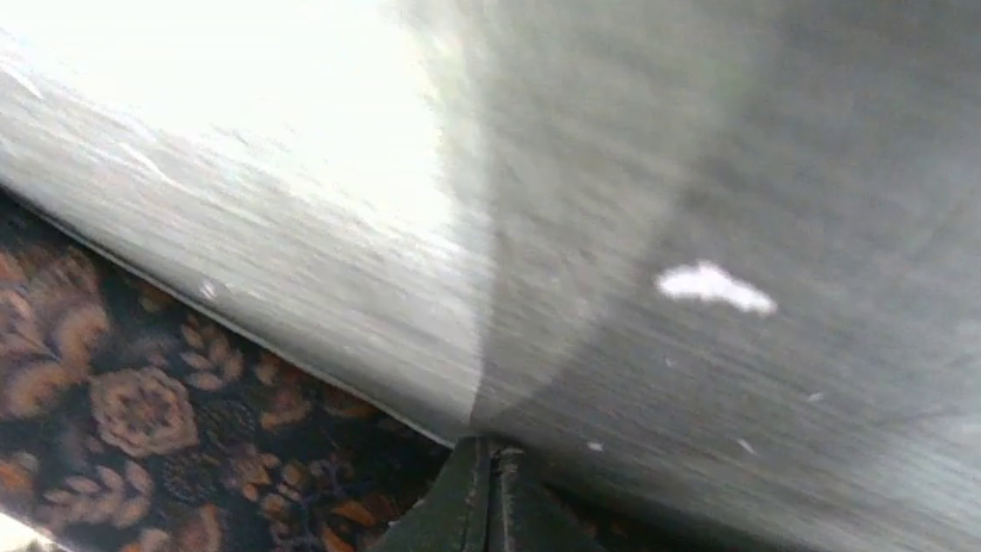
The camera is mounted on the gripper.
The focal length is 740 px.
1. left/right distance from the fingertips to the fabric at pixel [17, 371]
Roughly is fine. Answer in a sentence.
Relative to the jaws, the side-to-side position of the fabric at pixel [17, 371] is 8 centimetres left.
